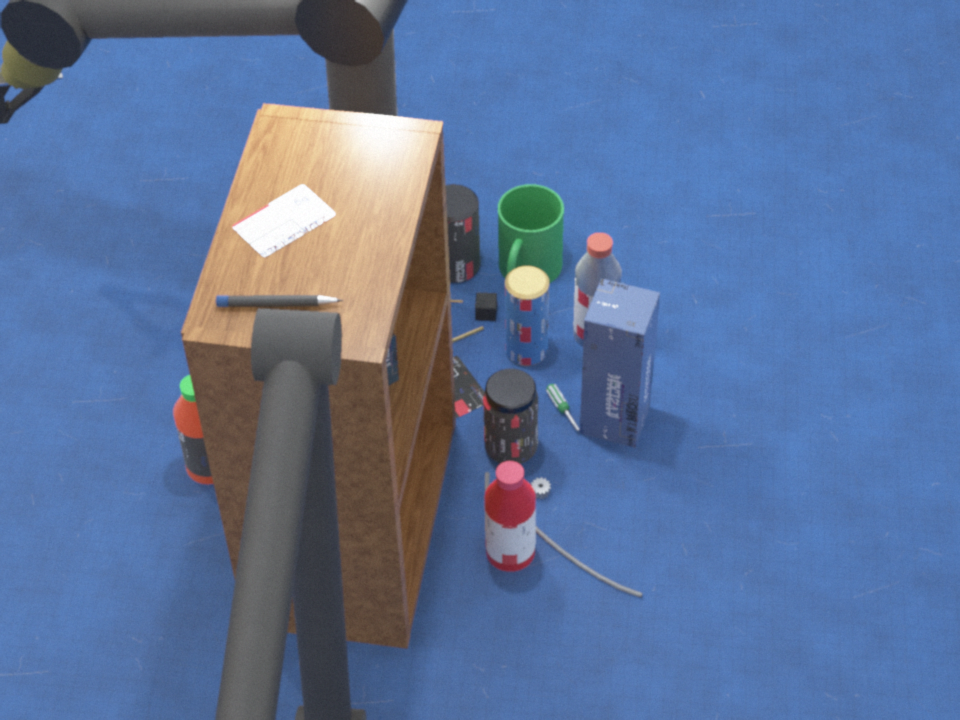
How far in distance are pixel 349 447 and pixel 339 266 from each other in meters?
0.176

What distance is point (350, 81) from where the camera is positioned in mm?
2029

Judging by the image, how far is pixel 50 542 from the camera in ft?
7.093

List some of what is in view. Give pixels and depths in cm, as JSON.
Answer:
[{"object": "bottle", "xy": [510, 519], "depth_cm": 204.5}, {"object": "screwdriver", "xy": [560, 402], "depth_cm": 226.2}]

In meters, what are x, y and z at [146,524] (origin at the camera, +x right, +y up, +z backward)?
(-0.391, -0.193, -2.176)

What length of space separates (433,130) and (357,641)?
0.588 metres

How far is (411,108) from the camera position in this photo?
2.618m

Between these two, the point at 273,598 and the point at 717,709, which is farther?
the point at 717,709

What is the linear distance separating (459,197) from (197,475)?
48.0 centimetres

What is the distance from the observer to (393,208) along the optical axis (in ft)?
5.901

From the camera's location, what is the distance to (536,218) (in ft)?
7.920

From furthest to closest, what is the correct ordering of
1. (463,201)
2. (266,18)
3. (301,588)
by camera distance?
(463,201) > (266,18) > (301,588)

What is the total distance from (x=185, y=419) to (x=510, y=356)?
42.6 cm

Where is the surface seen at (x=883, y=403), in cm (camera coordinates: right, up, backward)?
(49.3, -5.3, -227.1)

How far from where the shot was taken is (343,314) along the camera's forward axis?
5.622ft

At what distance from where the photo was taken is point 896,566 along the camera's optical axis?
2122 millimetres

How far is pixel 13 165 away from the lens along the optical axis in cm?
255.9
